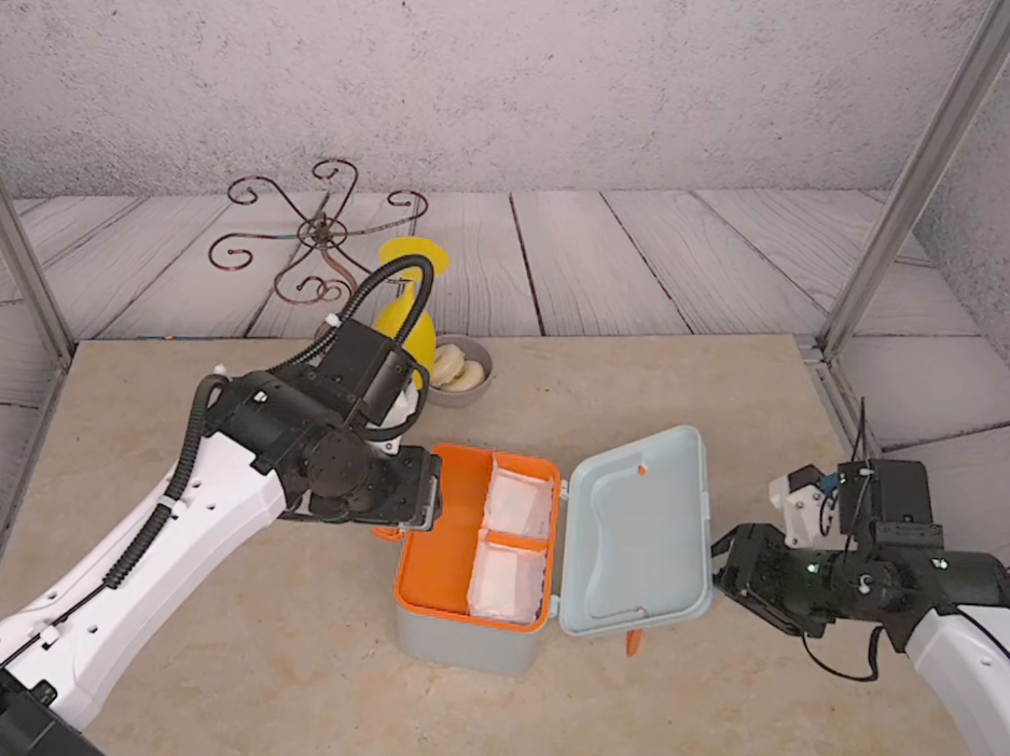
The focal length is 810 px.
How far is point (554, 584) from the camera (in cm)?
83.9
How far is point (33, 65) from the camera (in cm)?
94.2
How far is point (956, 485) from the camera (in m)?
0.995
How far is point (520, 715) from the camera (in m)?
0.877
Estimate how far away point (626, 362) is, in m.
1.214
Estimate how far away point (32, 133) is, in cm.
100.8
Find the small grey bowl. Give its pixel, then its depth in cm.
(474, 351), 114.1 cm
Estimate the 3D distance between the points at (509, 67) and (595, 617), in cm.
62.7
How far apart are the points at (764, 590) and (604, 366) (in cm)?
55.0
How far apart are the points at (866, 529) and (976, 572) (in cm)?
8.9
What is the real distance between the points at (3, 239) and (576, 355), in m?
0.822
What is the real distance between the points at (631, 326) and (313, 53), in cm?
63.0
